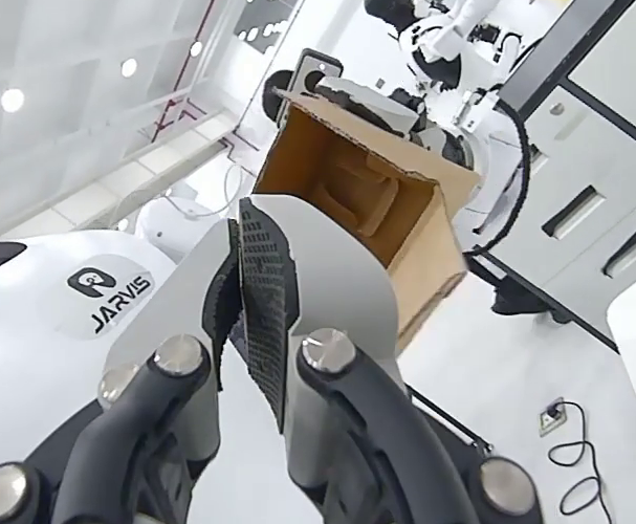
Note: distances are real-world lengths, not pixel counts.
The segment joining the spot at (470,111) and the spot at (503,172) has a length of 0.06 m.
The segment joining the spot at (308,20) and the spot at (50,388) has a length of 7.60 m.
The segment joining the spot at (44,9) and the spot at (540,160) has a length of 5.34 m.
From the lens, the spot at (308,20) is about 7.05 m away.
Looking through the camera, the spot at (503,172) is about 0.43 m away.
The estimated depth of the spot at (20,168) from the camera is 5.30 m.
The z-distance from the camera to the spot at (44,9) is 4.64 m.
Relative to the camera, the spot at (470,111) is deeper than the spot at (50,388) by 0.08 m.
